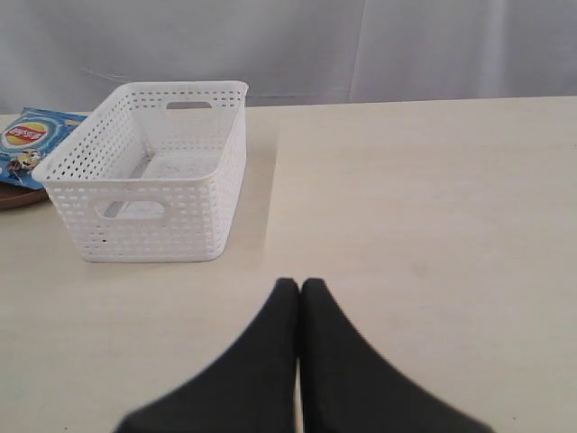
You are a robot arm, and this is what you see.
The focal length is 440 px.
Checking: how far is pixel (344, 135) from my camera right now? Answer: 58.2 cm
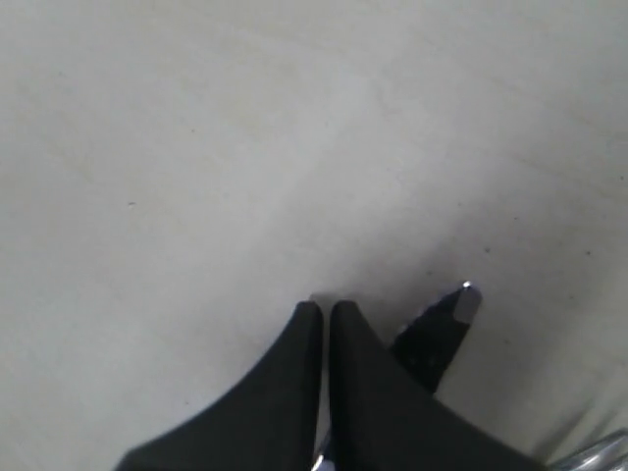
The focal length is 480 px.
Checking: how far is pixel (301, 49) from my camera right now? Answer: 13.0 cm
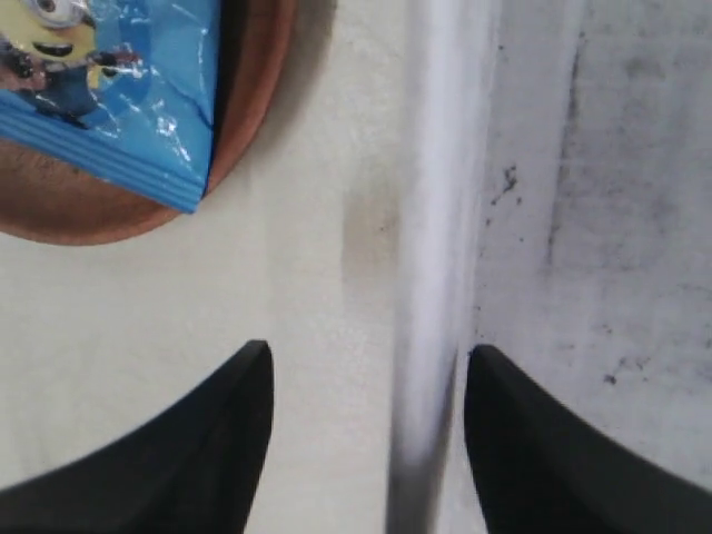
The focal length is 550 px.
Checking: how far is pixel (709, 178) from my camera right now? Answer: 13.1 cm
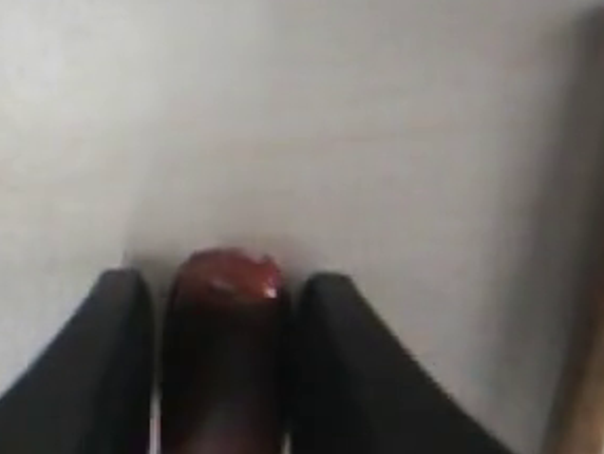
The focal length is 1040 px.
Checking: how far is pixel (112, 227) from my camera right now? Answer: 12.5 cm
